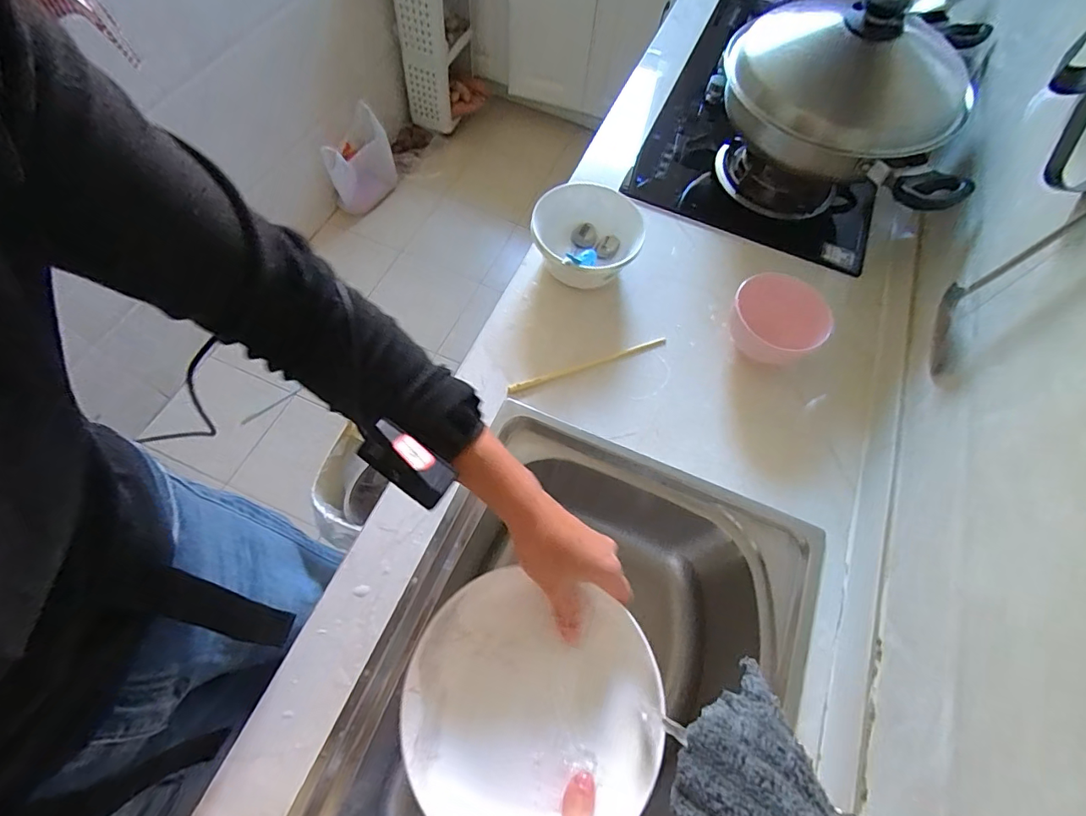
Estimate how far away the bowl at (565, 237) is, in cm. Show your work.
Edge pixels: (530, 231), (645, 231)
Physical size ≈ 16.9 cm
Size in the image = 645 - 530 = 115 px
Focal length ≈ 490 px
Distance = focal length × physical size / size in the image = 490 × 16.9 / 115 = 72.0 cm
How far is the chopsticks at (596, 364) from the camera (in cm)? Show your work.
Edge pixels: (506, 391), (666, 341)
Physical size ≈ 23.3 cm
Size in the image = √((666 - 506)² + (391 - 341)²) = 168 px
Distance = focal length × physical size / size in the image = 490 × 23.3 / 168 = 68.0 cm
